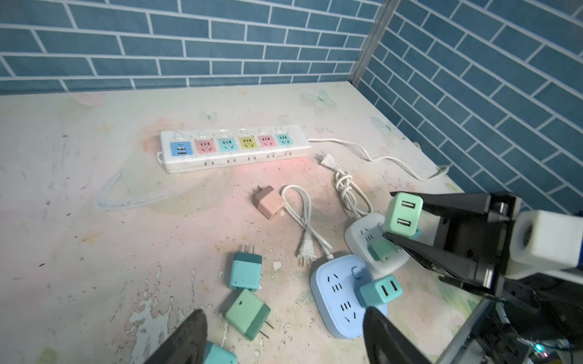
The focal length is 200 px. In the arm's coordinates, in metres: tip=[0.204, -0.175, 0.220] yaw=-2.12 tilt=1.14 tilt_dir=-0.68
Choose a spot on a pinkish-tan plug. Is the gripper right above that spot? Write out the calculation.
Pinkish-tan plug: pixel (268, 201)
Spot straight below the gripper: (239, 342)
Error right in the picture ≈ 0.021 m
Error up in the picture ≈ 0.188 m
Picture right, in the arm's axes = (cos(yaw), sin(yaw)) = (cos(-2.12), sin(-2.12)) = (-0.522, -0.853)
Picture up, in the arm's axes = (-sin(yaw), cos(yaw)) = (0.853, -0.522)
Move = error right × picture right + error up × picture up = 0.021 × (-0.522, -0.853) + 0.188 × (0.853, -0.522) = (0.149, -0.116) m
Goal = tip + move = (0.204, -0.175) + (0.149, -0.116) = (0.353, -0.291) m
Distance to move = √(0.149² + (-0.116)²) = 0.189 m
Lined up (within 0.02 m)? 0.189 ≥ 0.02, so no
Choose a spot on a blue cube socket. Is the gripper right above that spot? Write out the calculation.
Blue cube socket: pixel (246, 271)
Spot straight below the gripper: (239, 342)
Error right in the picture ≈ -0.004 m
Error up in the picture ≈ 0.075 m
Picture right, in the arm's axes = (cos(yaw), sin(yaw)) = (cos(-2.12), sin(-2.12)) = (-0.522, -0.853)
Picture up, in the arm's axes = (-sin(yaw), cos(yaw)) = (0.853, -0.522)
Move = error right × picture right + error up × picture up = -0.004 × (-0.522, -0.853) + 0.075 × (0.853, -0.522) = (0.066, -0.036) m
Goal = tip + move = (0.204, -0.175) + (0.066, -0.036) = (0.270, -0.211) m
Distance to move = √(0.066² + (-0.036)²) = 0.075 m
Lined up (within 0.02 m)? 0.075 ≥ 0.02, so no
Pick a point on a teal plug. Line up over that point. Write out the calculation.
Teal plug: pixel (383, 290)
Spot straight below the gripper: (239, 342)
Error right in the picture ≈ 0.174 m
Error up in the picture ≈ 0.051 m
Picture right, in the arm's axes = (cos(yaw), sin(yaw)) = (cos(-2.12), sin(-2.12)) = (-0.522, -0.853)
Picture up, in the arm's axes = (-sin(yaw), cos(yaw)) = (0.853, -0.522)
Move = error right × picture right + error up × picture up = 0.174 × (-0.522, -0.853) + 0.051 × (0.853, -0.522) = (-0.047, -0.175) m
Goal = tip + move = (0.204, -0.175) + (-0.047, -0.175) = (0.157, -0.350) m
Distance to move = √((-0.047)² + (-0.175)²) = 0.181 m
Lined up before the move (within 0.02 m)? 0.181 ≥ 0.02, so no
